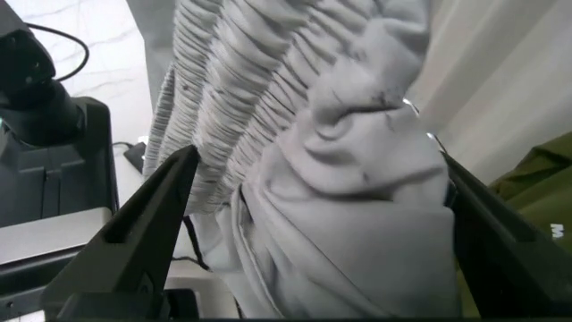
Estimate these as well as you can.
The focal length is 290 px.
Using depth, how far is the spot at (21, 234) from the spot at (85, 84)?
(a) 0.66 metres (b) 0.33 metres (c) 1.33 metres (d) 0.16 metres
(c) 1.33 metres
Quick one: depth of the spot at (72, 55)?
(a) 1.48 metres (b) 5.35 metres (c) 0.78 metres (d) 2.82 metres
(a) 1.48 metres
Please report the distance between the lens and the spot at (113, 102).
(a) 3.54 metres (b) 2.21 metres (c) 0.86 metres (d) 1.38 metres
(d) 1.38 metres
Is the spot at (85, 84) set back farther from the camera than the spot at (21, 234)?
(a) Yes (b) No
(a) Yes
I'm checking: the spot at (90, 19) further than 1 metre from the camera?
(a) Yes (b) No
(a) Yes
